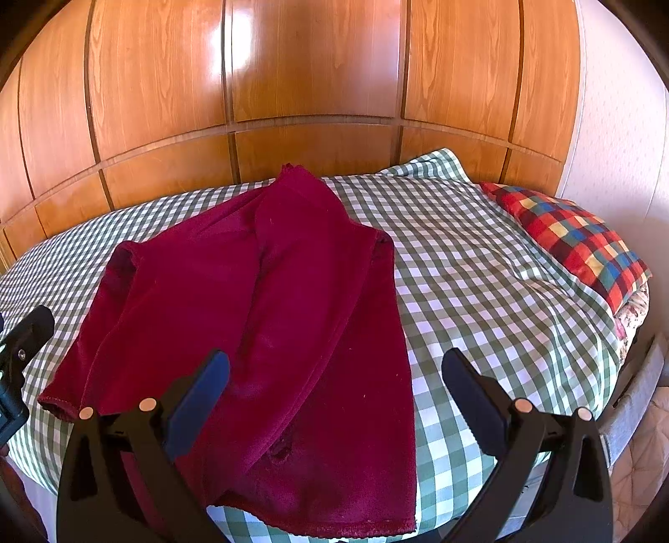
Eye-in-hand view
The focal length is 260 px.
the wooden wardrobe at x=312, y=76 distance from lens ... 17.3 inches
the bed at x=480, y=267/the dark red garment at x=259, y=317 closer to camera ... The dark red garment
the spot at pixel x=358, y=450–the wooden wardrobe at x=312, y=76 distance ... 25.1 inches
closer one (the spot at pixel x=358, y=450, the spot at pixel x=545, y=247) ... The spot at pixel x=358, y=450
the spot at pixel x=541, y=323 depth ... 9.5 inches
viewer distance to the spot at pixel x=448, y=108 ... 20.3 inches
